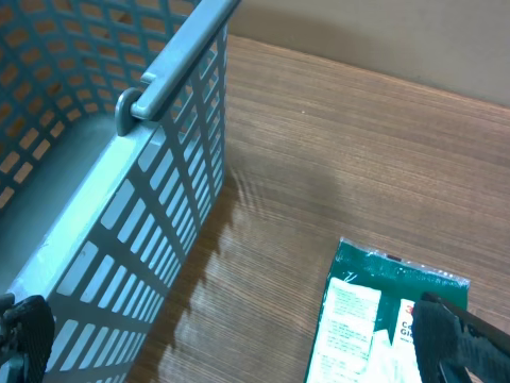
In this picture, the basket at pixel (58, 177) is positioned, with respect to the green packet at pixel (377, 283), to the left.
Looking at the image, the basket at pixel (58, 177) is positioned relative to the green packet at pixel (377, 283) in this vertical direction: up.
